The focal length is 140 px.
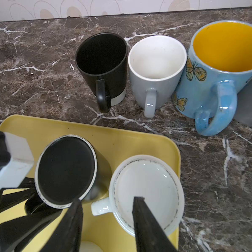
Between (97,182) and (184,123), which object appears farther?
(184,123)

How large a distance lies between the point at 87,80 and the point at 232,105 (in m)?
0.194

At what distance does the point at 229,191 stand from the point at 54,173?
25.2 cm

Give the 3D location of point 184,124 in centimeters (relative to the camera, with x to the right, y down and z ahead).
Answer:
(10.6, -0.3, 27.7)

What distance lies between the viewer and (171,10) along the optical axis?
42.8 centimetres

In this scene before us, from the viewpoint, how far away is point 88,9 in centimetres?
45.1

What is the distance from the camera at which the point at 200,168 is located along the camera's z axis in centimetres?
24.7

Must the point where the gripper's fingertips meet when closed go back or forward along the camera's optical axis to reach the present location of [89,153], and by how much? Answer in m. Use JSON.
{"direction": "forward", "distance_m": 0.071}

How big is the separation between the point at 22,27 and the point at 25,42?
9.0cm

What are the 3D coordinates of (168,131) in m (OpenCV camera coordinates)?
(0.076, 0.009, 0.274)

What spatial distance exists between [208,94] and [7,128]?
1.306ft

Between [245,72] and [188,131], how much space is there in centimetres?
12.0

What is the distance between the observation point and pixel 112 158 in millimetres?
257

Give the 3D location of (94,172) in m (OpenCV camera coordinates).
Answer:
(-0.037, 0.049, 0.157)

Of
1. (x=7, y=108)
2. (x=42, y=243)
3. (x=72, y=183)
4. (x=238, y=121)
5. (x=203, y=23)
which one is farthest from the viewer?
(x=203, y=23)

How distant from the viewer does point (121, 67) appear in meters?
0.215

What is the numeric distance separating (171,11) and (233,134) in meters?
0.360

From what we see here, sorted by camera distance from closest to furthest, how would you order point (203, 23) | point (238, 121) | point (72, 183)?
point (72, 183) < point (238, 121) < point (203, 23)

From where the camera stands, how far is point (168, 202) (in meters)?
0.155

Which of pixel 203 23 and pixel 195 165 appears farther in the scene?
pixel 203 23

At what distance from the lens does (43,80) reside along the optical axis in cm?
34.9

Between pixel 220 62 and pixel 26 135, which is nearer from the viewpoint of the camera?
pixel 220 62

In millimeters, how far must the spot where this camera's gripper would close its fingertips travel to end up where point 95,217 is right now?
163

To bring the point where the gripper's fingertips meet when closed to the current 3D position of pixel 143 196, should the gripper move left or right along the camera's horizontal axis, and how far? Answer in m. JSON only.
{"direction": "right", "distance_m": 0.031}

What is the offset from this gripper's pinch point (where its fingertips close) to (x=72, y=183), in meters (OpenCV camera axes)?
(-0.047, 0.012, 0.061)

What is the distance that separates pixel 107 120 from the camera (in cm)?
29.1

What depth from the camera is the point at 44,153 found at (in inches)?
6.69
